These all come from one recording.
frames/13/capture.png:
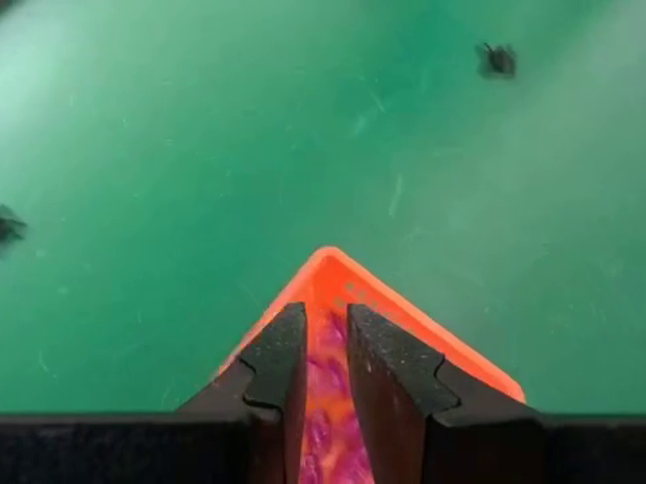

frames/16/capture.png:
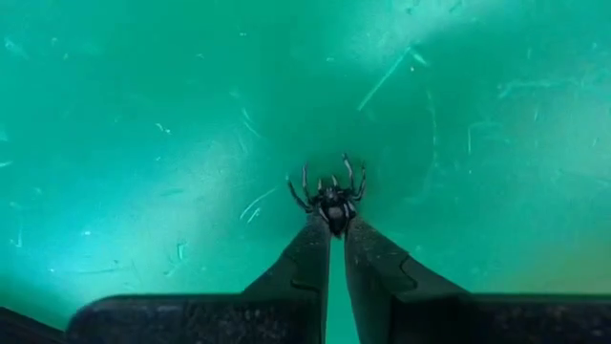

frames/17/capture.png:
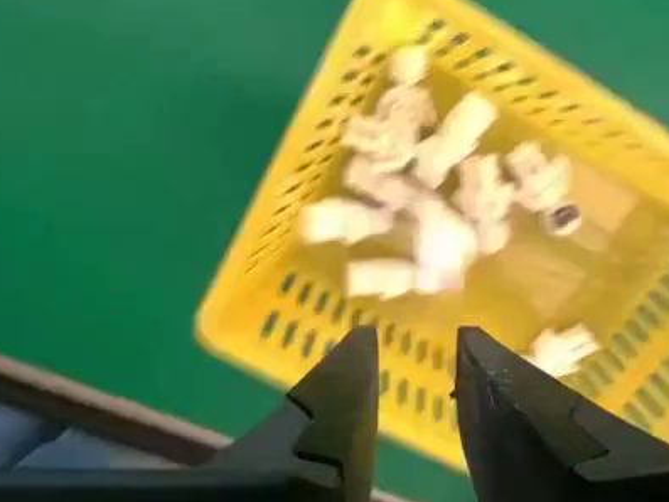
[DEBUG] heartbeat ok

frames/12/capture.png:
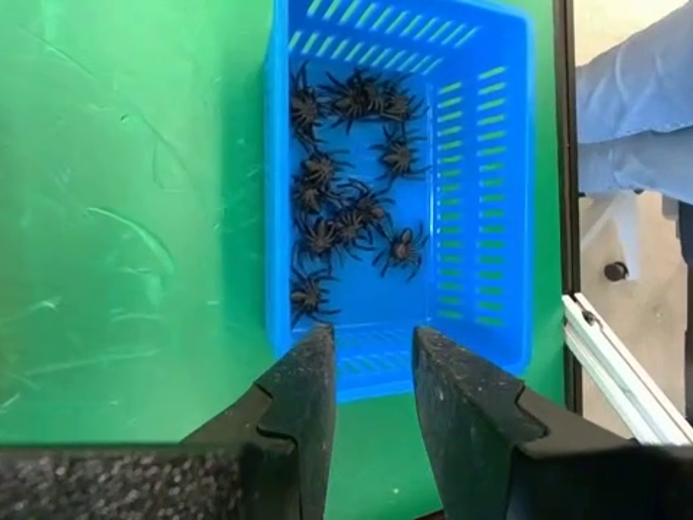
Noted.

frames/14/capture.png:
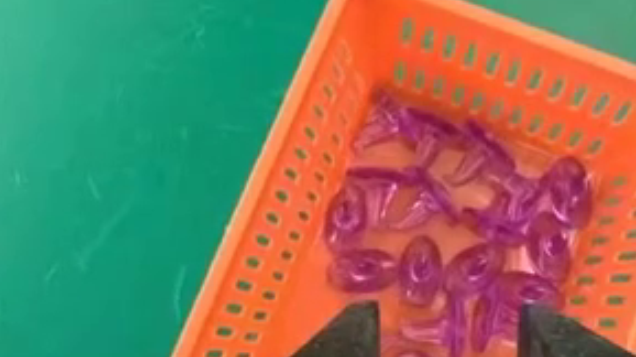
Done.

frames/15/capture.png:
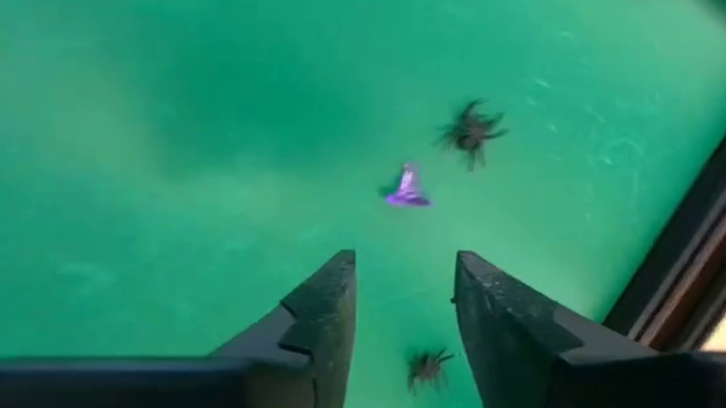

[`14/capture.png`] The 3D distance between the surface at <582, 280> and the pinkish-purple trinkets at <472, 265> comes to 0.036 metres.
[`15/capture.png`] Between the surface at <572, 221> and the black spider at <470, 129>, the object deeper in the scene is the surface at <572, 221>.
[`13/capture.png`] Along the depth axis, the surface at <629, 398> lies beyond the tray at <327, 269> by 0.045 metres.
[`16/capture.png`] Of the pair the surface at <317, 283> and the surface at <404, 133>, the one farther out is the surface at <404, 133>.
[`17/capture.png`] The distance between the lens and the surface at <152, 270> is 0.219 metres.
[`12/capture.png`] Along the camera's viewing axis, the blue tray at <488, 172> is 0.214 metres out.
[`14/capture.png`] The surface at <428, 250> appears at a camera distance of 0.240 metres.
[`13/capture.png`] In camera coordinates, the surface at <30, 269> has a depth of 0.248 metres.
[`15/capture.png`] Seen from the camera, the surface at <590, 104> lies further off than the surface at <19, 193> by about 0.044 metres.
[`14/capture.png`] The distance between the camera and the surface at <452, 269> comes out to 0.238 metres.
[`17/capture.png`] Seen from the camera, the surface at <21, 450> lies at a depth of 0.259 metres.
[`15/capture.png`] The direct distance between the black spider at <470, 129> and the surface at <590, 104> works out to 0.072 metres.
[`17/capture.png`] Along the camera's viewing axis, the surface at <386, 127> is 0.171 metres out.
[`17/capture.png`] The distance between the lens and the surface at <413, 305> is 0.211 metres.
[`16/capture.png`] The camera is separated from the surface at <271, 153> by 0.086 metres.
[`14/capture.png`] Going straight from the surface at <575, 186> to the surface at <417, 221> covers 0.057 metres.
